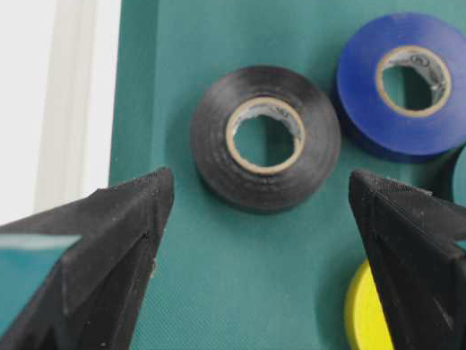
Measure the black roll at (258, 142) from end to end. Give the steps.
Actual size ≈ 7.0 cm
Edge pixels: (216, 192), (311, 82)
Size in pixels = √((311 − 216)² + (192 − 82)²) = 145 px
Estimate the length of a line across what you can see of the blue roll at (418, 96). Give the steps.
Actual size ≈ 7.4 cm
Edge pixels: (380, 17), (444, 151)
Size in pixels = √((444 − 380)² + (151 − 17)²) = 148 px
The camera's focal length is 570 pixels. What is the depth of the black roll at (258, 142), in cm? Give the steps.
Distance = focal length × actual size ÷ size in pixels = 570 × 7.0 ÷ 145 = 27.5 cm
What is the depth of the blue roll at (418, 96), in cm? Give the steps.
Distance = focal length × actual size ÷ size in pixels = 570 × 7.4 ÷ 148 = 28.5 cm
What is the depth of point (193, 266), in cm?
26.4
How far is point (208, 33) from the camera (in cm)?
29.7
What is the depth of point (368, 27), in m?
0.28
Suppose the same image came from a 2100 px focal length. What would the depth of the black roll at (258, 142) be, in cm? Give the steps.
Distance = focal length × actual size ÷ size in pixels = 2100 × 7.0 ÷ 145 = 101.4 cm
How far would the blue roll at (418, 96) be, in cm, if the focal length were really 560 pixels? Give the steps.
Distance = focal length × actual size ÷ size in pixels = 560 × 7.4 ÷ 148 = 28.0 cm
